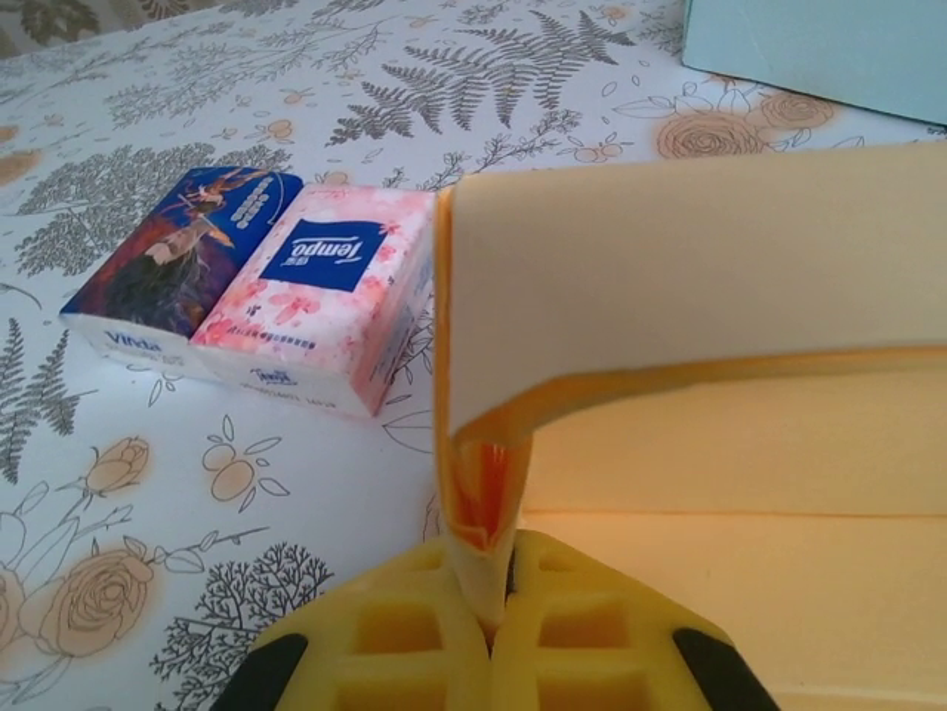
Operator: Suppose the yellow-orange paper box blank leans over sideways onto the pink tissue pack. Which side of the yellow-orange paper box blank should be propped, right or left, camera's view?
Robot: left
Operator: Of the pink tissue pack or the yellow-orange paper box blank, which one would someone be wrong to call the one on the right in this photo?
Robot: the pink tissue pack
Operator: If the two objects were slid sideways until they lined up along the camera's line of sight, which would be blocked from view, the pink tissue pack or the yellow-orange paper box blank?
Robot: the pink tissue pack
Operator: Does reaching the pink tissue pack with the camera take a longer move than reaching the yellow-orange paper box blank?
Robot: yes
